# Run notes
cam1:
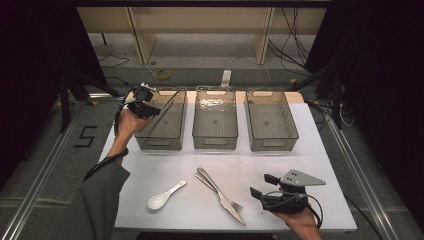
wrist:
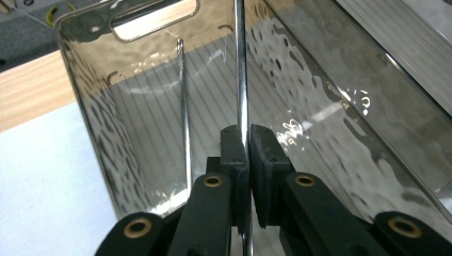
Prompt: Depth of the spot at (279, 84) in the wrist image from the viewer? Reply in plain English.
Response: Close to 0.218m.

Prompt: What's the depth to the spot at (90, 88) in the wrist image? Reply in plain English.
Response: 0.180m.

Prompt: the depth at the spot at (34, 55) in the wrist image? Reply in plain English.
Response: Around 1.076m.

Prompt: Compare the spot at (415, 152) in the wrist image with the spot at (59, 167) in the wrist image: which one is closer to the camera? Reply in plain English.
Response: Going with the spot at (415, 152) in the wrist image.

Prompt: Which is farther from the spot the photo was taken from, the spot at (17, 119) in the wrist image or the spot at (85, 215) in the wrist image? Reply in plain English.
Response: Farther: the spot at (17, 119) in the wrist image

